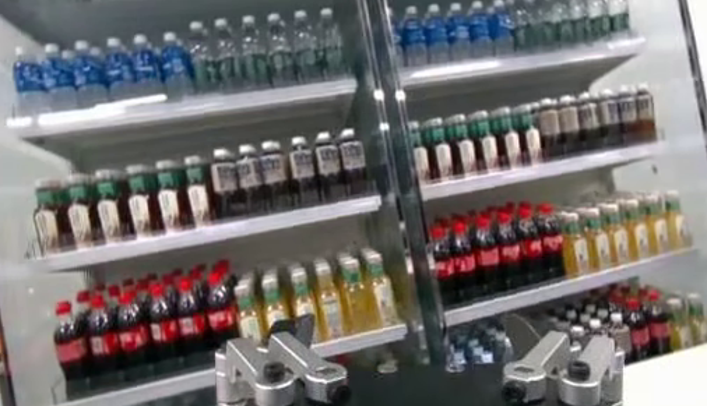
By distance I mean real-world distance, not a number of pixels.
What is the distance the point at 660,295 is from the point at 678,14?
0.86 metres

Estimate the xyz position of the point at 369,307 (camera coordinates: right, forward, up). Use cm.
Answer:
(4.5, 125.8, -28.7)

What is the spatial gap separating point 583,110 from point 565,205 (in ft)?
1.17

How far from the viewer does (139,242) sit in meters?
1.18

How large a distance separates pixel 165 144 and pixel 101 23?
15.17 inches

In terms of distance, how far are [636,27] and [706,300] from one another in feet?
3.00

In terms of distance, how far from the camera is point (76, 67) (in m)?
1.20

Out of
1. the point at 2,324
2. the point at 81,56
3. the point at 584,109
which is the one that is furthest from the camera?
the point at 584,109

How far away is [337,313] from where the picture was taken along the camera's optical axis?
1232 millimetres

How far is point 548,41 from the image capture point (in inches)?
56.05

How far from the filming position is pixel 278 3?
4.675 ft

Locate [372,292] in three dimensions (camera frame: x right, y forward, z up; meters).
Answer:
(0.053, 1.254, -0.244)

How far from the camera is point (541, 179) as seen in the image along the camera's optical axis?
65.34 inches

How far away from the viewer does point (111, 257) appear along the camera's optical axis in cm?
117.9

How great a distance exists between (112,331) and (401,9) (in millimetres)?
1319

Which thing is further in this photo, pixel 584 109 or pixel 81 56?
pixel 584 109

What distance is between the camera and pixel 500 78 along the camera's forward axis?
4.783 feet

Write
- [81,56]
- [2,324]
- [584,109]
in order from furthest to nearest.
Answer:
[584,109] > [81,56] > [2,324]

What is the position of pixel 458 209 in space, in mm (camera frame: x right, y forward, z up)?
(369, 1589, -25)

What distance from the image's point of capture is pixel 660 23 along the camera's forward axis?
54.07 inches

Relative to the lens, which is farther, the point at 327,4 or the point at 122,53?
the point at 327,4

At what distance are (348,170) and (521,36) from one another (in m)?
0.69
